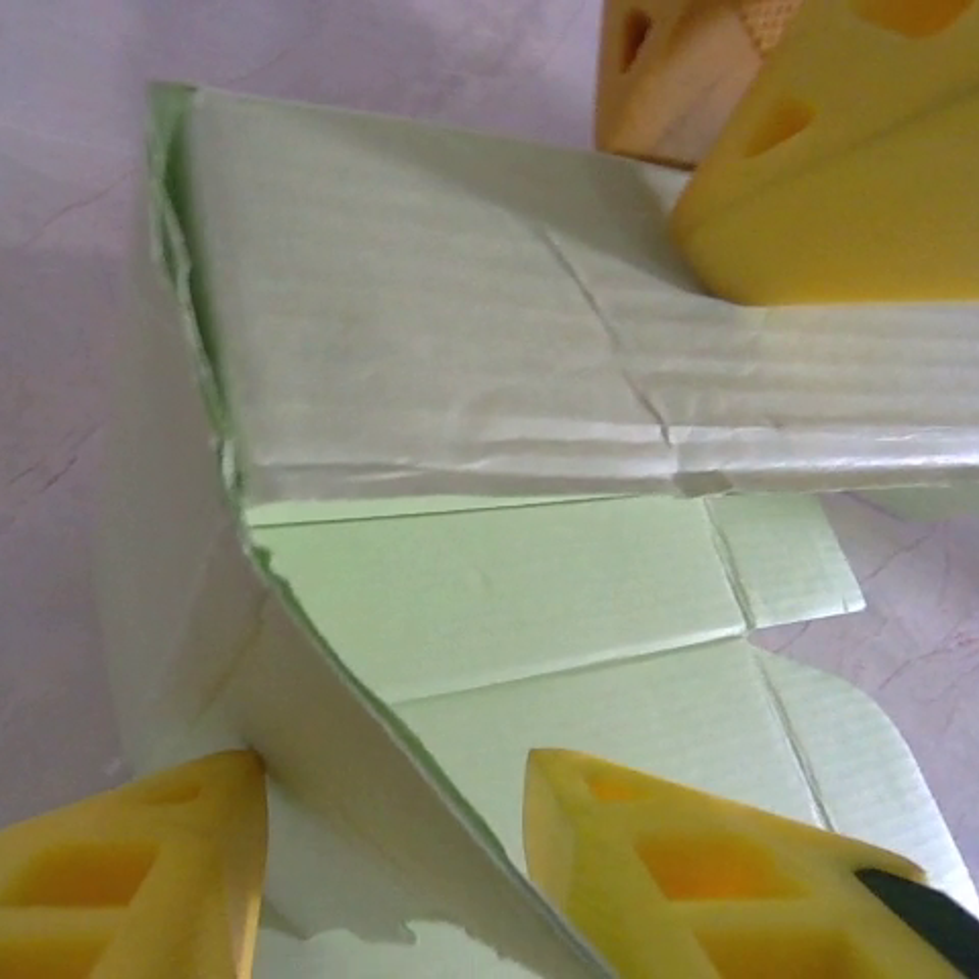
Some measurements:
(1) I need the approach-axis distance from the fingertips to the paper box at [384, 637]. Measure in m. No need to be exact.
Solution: 0.06 m
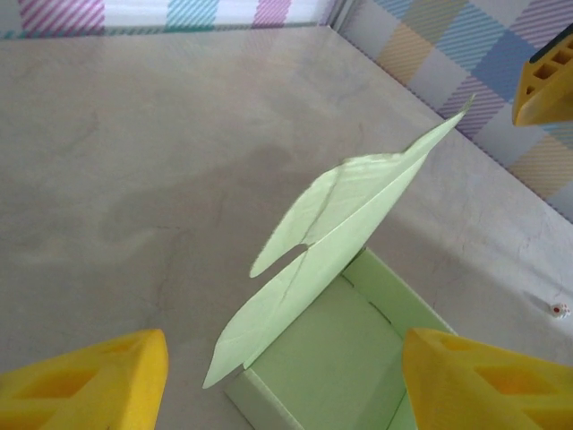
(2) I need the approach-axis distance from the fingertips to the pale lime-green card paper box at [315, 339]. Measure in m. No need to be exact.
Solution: 0.13 m
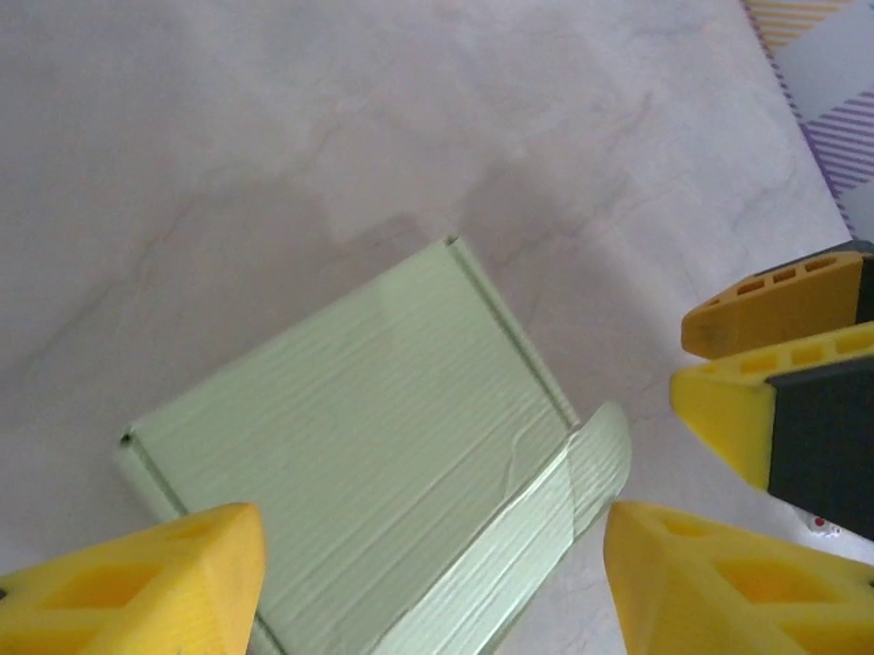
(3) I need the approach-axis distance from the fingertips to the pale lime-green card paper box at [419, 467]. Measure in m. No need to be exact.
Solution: 0.09 m
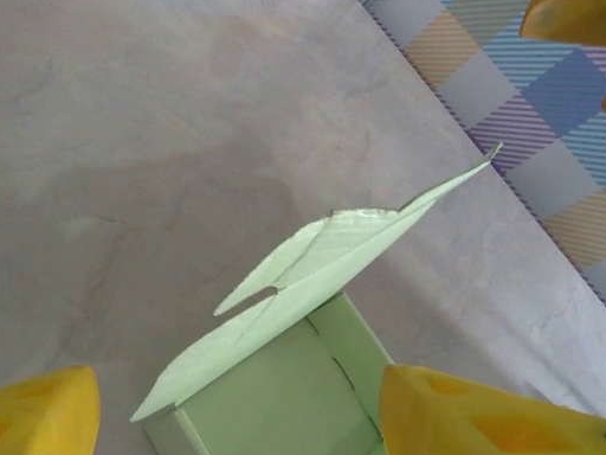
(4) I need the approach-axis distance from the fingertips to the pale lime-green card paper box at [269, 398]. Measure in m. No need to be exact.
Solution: 0.14 m
